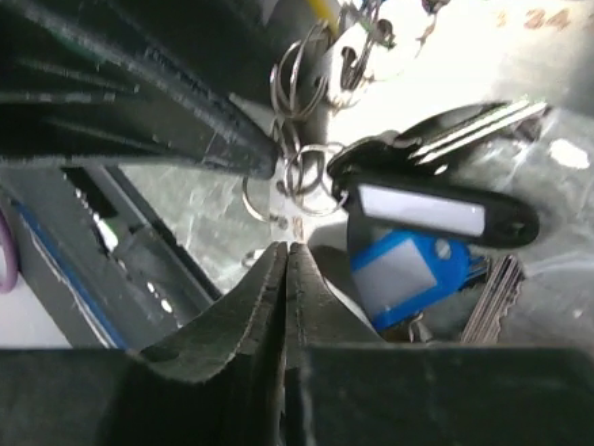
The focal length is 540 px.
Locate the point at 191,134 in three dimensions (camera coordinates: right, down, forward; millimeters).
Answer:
(-25, -21, 128)

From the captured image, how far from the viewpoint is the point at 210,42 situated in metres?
0.14

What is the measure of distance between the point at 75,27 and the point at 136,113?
0.03 m

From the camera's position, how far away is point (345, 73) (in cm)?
12.6

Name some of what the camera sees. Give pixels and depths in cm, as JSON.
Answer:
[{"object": "blue tag", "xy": [404, 273], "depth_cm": 14.8}, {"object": "black tag", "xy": [438, 214], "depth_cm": 12.4}]

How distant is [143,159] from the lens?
139 mm

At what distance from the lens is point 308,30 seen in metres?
0.14

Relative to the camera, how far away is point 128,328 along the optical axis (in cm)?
27.9

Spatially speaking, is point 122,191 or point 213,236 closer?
point 213,236

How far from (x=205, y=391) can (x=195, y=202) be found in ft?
0.54

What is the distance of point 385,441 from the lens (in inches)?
1.23

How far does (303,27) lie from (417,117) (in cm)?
4.6

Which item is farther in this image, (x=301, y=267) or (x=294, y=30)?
(x=294, y=30)

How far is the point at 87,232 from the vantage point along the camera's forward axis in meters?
0.27

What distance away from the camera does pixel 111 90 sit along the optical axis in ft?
0.40

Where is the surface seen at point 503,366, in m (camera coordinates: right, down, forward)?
(0.013, 0.009, 0.034)

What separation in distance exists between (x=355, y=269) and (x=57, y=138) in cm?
8.9

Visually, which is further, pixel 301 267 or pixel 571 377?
pixel 301 267
